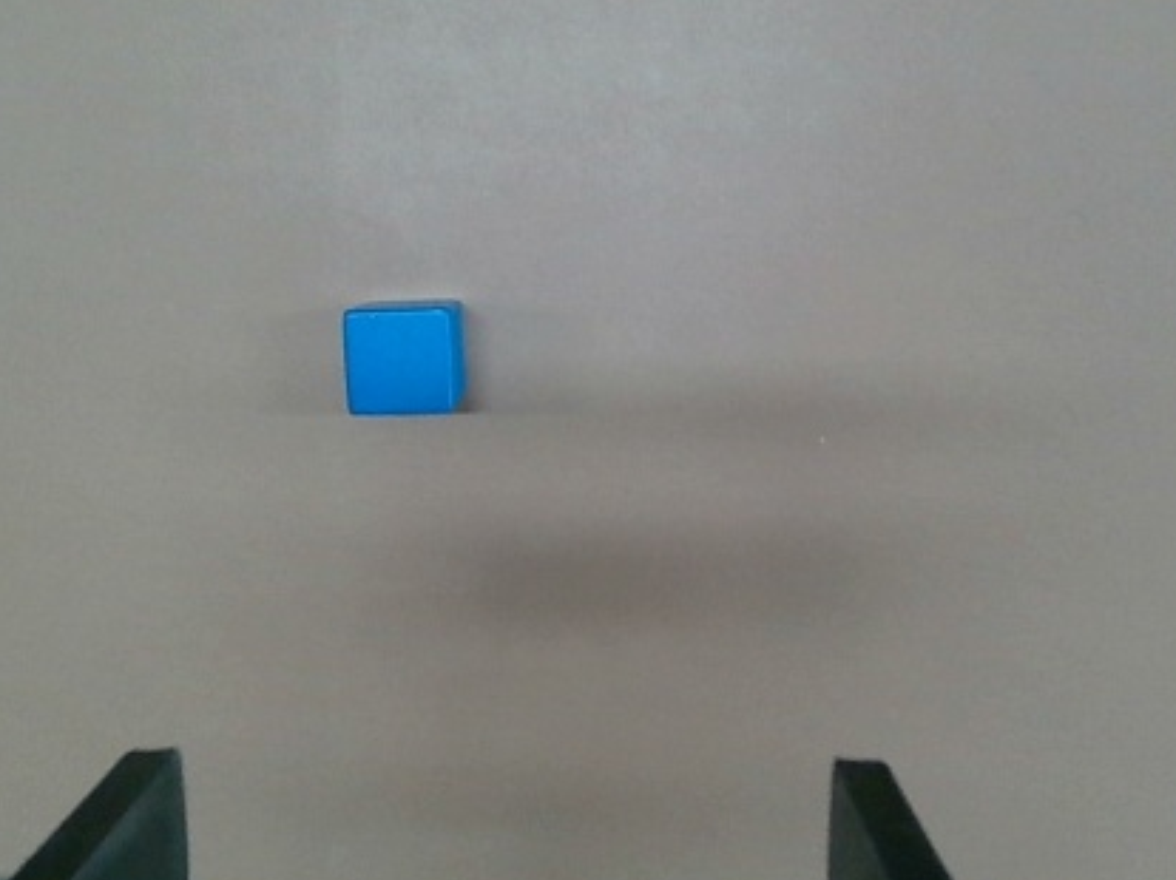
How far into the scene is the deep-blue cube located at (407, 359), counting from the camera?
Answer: Somewhere near 50.9 cm.
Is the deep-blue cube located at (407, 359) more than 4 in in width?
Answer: No
